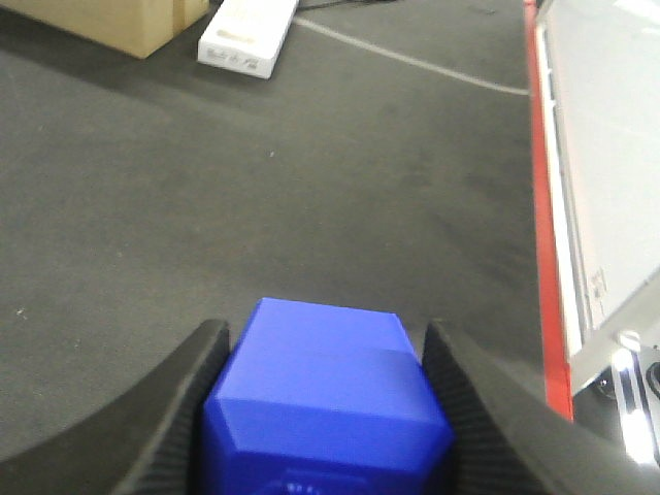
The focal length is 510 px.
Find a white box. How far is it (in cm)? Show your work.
Pixel: (241, 40)
Opposite edges: (211, 21), (283, 40)
Size in pixels = sqrt((283 - 211)**2 + (40 - 21)**2) = 74 px
True size ~ 14.8 cm
Depth = focal length * true size / size in pixels = 510 * 14.8 / 74 = 102.0 cm
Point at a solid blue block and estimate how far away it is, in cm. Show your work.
Pixel: (322, 406)
Opposite edges: (209, 397), (433, 397)
Size in pixels = 433 - 209 = 224 px
True size ~ 4.2 cm
Depth = focal length * true size / size in pixels = 510 * 4.2 / 224 = 9.6 cm
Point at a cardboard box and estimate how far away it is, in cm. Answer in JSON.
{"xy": [134, 26], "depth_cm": 89.1}
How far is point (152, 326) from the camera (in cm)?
59.0
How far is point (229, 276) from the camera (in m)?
0.66
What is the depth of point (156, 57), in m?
0.99
